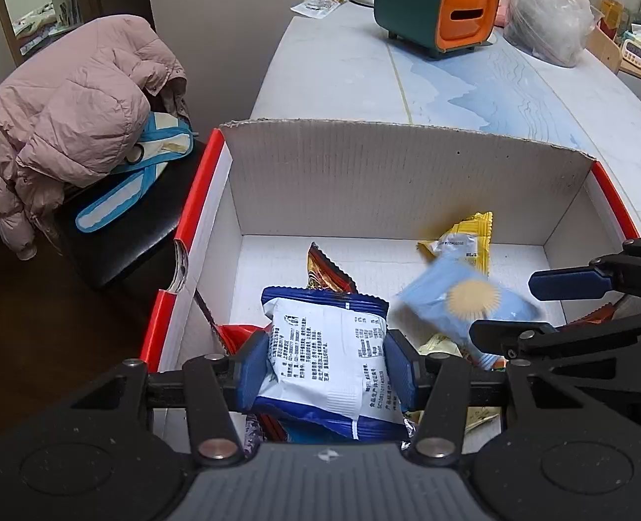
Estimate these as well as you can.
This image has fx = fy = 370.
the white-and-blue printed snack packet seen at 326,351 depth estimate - 145 mm.
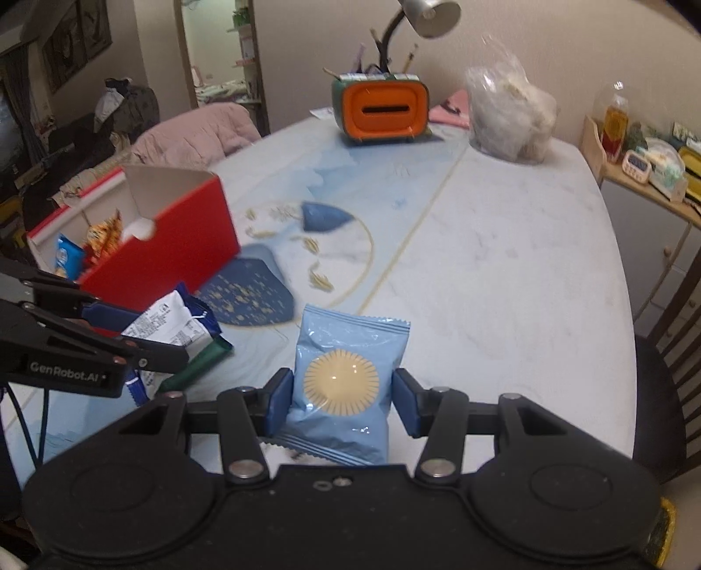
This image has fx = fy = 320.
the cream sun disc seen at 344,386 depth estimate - 136 mm.
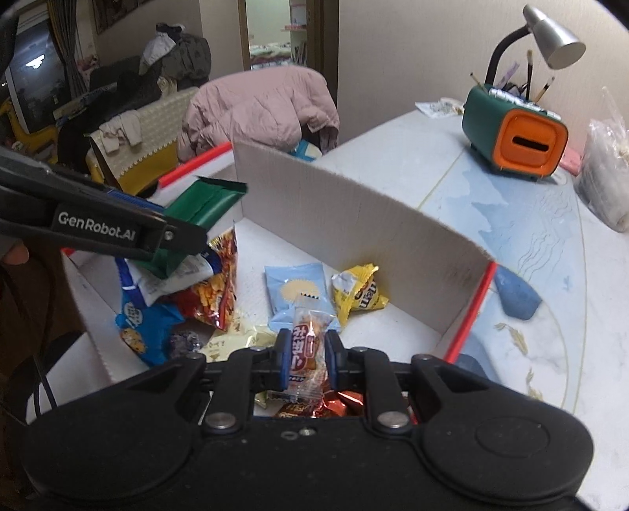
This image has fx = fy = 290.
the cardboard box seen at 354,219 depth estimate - 245 mm.
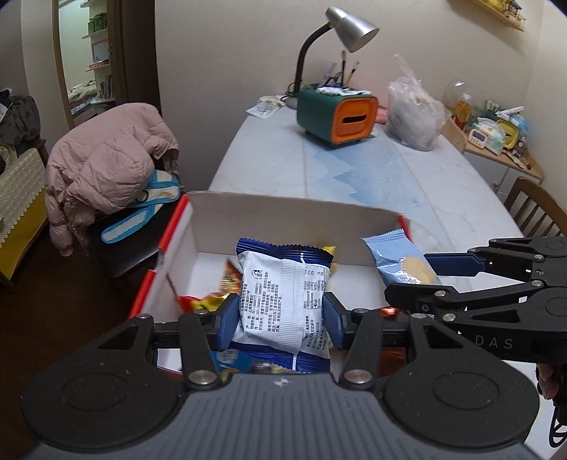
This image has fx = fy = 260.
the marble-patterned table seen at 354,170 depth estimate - 589 mm.
